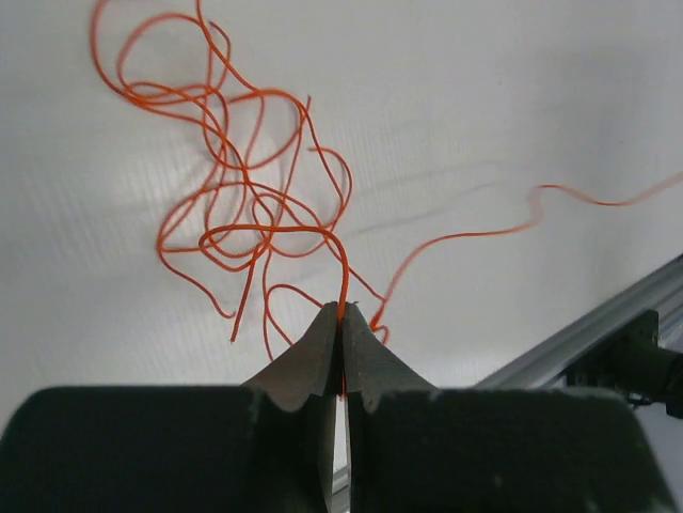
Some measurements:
**Question:** Need to know how much deeper the spot at pixel x=495, y=89 is than the spot at pixel x=353, y=208. Use centimeters.
**Answer:** 6

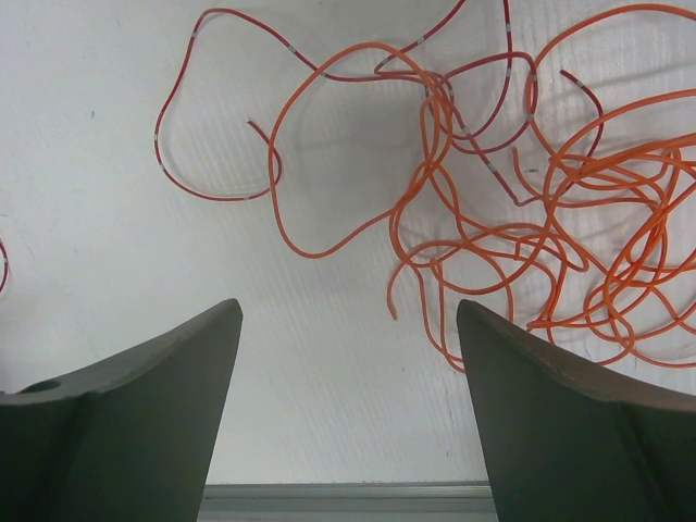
**Question:** Need to know how much deeper the spot at pixel x=88, y=349 is than the spot at pixel x=588, y=471. Use centimeters.
**Answer:** 22

